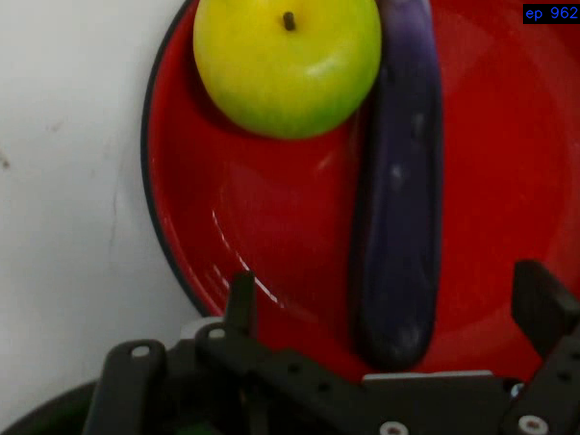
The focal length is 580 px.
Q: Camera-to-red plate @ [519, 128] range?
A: 290 mm
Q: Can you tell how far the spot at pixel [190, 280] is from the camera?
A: 244 mm
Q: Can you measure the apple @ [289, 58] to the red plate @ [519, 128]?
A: 130 mm
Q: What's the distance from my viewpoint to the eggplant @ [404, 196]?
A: 240 mm
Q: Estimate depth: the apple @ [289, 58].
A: 230 mm
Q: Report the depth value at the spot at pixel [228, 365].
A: 123 mm
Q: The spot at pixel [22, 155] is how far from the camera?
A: 278 mm
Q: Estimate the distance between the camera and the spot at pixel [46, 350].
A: 261 mm
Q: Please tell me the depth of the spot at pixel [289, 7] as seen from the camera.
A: 232 mm
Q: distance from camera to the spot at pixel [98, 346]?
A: 262 mm
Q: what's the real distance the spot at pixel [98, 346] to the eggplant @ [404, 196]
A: 150 mm
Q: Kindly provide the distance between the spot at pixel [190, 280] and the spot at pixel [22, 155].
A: 107 mm
